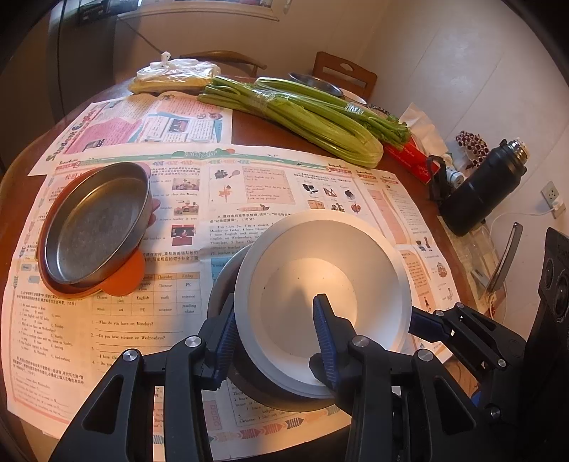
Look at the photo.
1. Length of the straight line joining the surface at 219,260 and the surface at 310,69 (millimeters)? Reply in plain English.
Best guess: 1455 millimetres.
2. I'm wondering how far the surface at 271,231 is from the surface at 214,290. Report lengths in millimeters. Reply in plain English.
66 millimetres
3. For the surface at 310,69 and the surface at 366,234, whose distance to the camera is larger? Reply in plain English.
The surface at 310,69 is deeper.
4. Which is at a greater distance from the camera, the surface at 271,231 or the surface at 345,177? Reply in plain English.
the surface at 345,177
